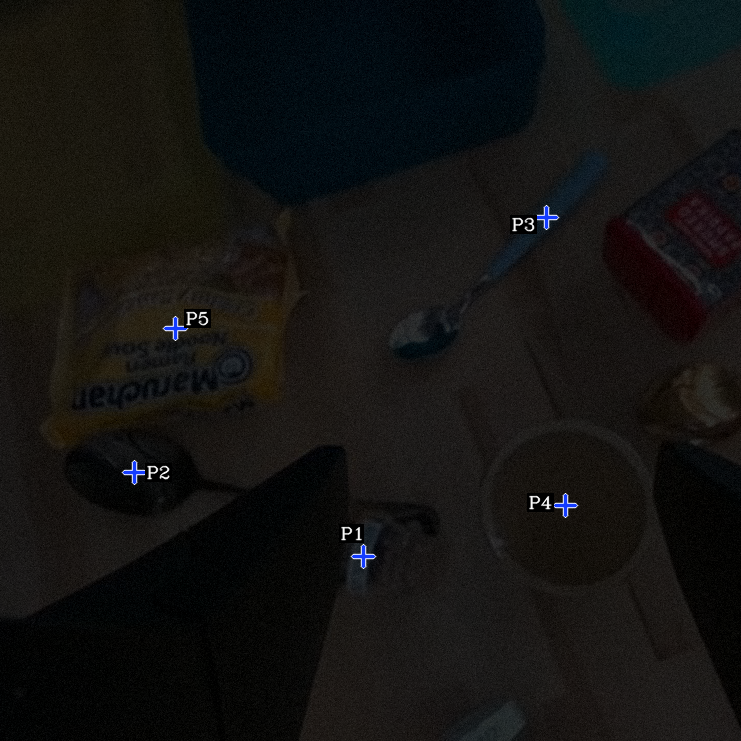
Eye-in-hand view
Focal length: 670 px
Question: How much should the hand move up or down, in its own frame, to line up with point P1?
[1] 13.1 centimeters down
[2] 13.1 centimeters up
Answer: 1

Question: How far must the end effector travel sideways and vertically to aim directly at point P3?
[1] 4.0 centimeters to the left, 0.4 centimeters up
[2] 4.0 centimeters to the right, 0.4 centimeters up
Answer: 2

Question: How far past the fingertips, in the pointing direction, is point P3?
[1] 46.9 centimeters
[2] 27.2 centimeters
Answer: 2

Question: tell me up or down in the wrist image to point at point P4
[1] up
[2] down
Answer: 2

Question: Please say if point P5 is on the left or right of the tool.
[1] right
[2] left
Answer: 2

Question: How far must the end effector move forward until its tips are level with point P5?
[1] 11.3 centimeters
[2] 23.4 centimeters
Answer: 2

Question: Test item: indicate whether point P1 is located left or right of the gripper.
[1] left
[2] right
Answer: 1

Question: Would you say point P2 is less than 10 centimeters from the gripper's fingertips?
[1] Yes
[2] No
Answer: 2

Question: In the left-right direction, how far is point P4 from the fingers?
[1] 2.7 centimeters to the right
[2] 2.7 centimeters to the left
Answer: 1

